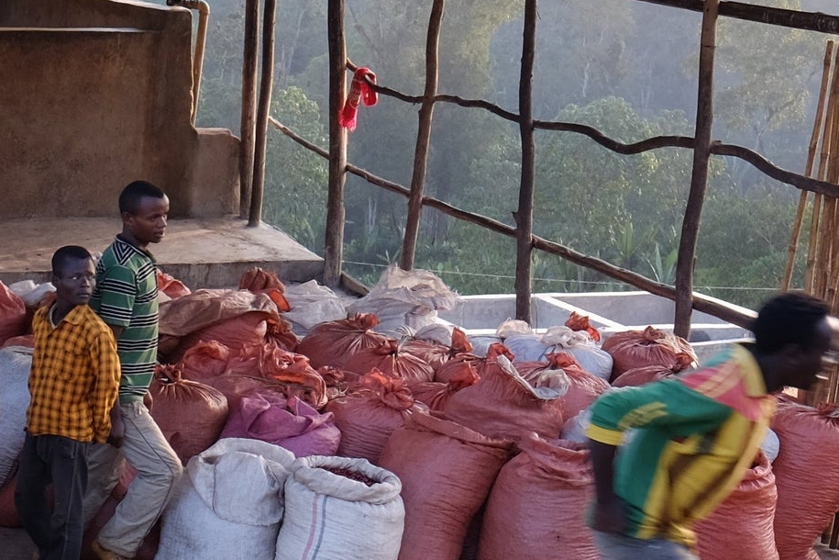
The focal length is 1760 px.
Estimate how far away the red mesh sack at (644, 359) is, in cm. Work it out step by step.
Edge pixels: (610, 379), (696, 356)
Real size ≈ 39.2 cm
Size in the image = √((696 − 610)² + (379 − 356)²) = 89 px
Distance from the camera = focal length × real size ÷ size in the image = 1760 × 39.2 ÷ 89 = 775.2 cm
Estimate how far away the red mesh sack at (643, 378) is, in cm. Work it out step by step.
Edge pixels: (611, 385), (674, 369)
Real size ≈ 28.2 cm
Size in the image = √((674 − 611)² + (385 − 369)²) = 65 px
Distance from the camera = focal length × real size ÷ size in the image = 1760 × 28.2 ÷ 65 = 763.6 cm
